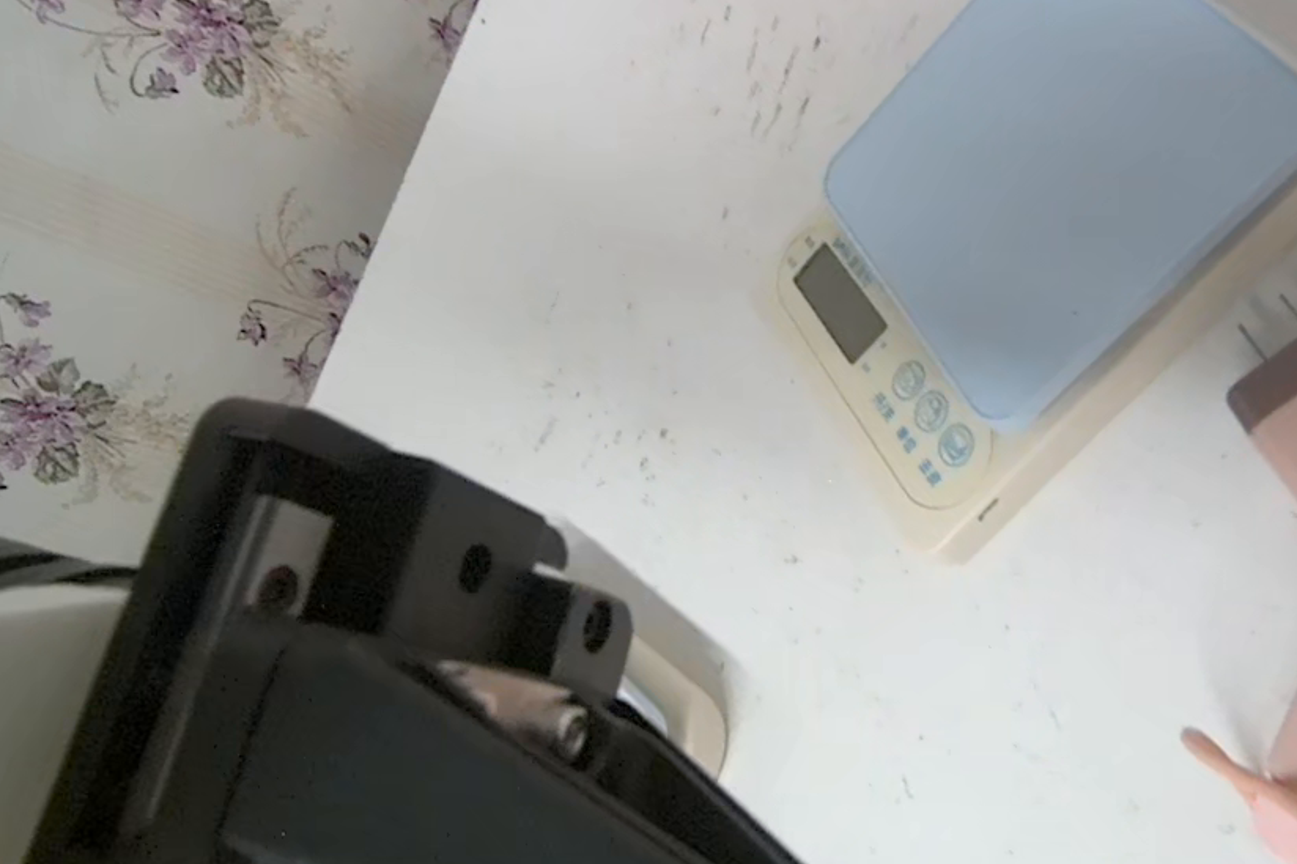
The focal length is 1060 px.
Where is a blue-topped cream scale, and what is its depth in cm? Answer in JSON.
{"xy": [1099, 158], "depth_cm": 31.5}
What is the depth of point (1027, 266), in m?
0.321
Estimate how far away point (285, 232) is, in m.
0.669
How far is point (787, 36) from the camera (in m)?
0.463
